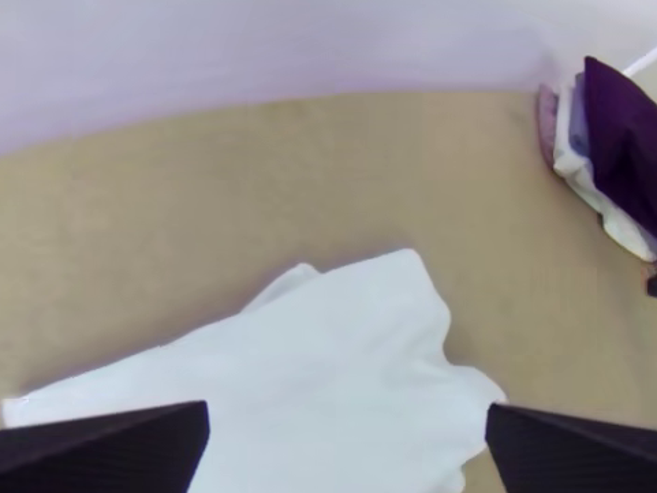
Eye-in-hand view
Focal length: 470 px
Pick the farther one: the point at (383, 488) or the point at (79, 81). The point at (79, 81), it's more distant.
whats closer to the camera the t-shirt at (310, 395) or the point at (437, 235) The t-shirt at (310, 395) is closer.
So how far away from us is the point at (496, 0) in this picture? I'd say 512 mm.
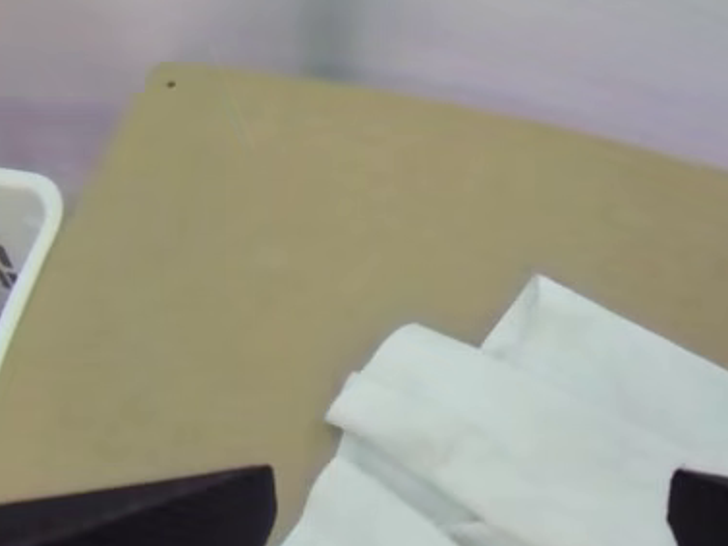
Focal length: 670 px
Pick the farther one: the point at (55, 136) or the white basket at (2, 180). The point at (55, 136), it's more distant.
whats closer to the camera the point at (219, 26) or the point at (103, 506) The point at (103, 506) is closer.
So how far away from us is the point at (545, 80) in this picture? I'd say 582 mm.
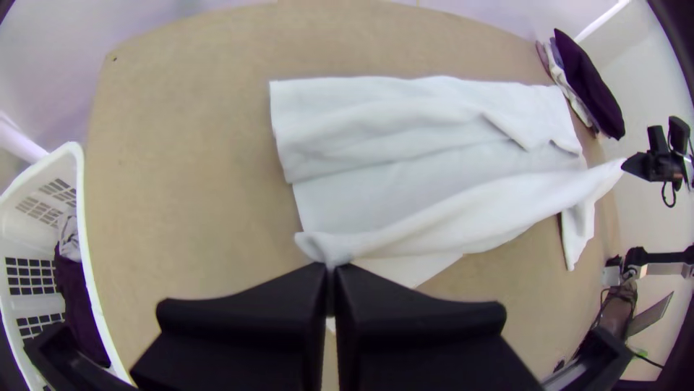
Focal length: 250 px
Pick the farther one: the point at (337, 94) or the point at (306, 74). The point at (306, 74), it's more distant.
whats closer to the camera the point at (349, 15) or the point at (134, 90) The point at (134, 90) is closer.
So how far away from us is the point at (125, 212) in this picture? I'd say 184 mm.
